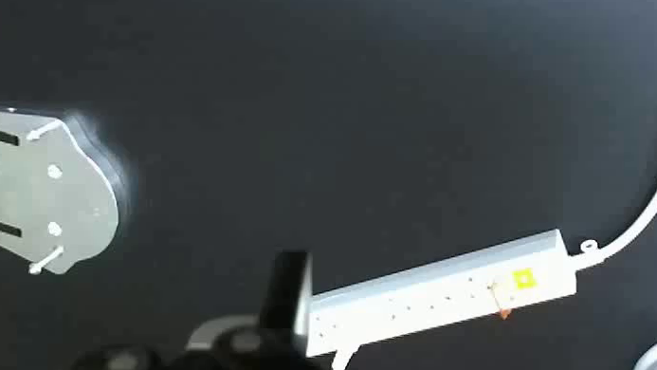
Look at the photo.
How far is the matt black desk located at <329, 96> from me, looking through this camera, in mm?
641 millimetres
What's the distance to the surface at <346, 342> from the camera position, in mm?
705 millimetres
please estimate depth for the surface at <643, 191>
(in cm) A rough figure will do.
59 centimetres
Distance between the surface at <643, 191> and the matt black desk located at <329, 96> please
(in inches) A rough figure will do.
11 inches
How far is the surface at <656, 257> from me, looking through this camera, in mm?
613 millimetres
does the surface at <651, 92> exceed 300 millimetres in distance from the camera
yes
